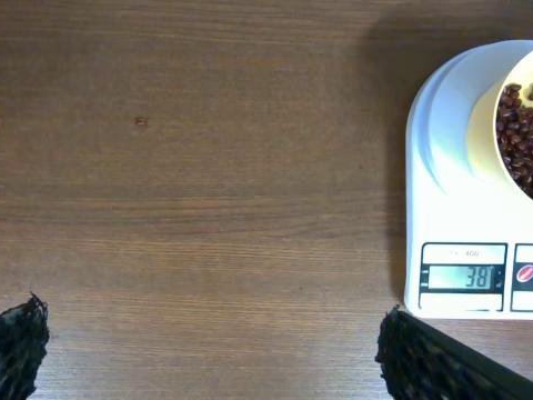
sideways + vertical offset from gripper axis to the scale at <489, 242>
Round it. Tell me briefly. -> You'd move 8 inches right and 3 inches down.
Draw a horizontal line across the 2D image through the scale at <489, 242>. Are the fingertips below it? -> Yes.
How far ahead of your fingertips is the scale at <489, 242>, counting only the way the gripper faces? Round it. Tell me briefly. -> Around 7 inches to go.
